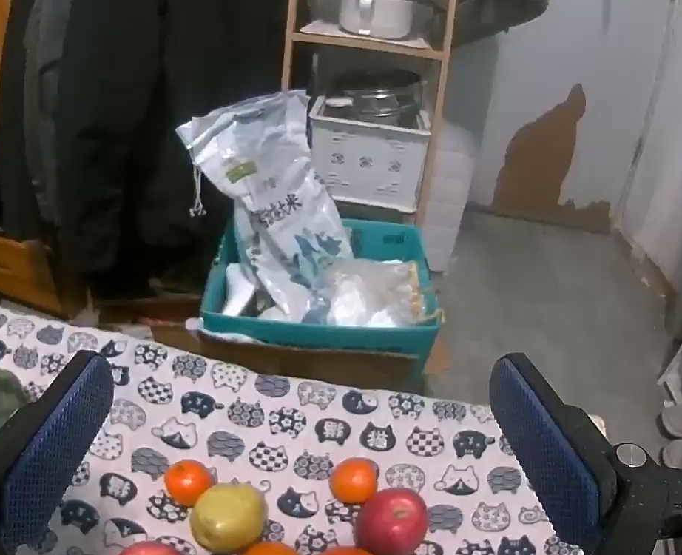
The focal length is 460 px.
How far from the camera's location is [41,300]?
38.00 inches

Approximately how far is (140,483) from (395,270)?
438 mm

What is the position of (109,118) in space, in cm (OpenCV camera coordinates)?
(-34.4, -23.3, 58.9)

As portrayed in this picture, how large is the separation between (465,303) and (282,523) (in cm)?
101.1

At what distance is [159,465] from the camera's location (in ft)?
1.385

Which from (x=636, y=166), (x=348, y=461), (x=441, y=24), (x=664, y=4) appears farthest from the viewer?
(x=636, y=166)

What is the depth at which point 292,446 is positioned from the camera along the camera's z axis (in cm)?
47.5

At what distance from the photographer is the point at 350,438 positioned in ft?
1.589

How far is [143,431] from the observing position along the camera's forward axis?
44.2 cm

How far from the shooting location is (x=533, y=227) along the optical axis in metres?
1.723

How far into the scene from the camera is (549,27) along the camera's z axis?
1.305 metres

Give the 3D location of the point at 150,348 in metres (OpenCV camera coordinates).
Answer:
(-0.231, 0.091, 0.522)

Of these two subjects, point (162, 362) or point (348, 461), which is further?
point (162, 362)

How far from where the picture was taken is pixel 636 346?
3.931 feet

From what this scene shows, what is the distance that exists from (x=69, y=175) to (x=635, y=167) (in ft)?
6.304

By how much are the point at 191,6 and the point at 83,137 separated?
0.869ft

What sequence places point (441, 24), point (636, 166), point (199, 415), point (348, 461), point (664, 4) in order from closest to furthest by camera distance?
point (348, 461)
point (199, 415)
point (441, 24)
point (664, 4)
point (636, 166)

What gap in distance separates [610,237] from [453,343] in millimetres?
1077

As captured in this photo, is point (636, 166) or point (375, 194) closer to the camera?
point (375, 194)

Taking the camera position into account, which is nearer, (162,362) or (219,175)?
(162,362)

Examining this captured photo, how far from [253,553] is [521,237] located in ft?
5.126

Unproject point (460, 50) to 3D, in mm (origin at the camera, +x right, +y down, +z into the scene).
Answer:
(302, -543, 990)

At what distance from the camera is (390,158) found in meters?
0.820
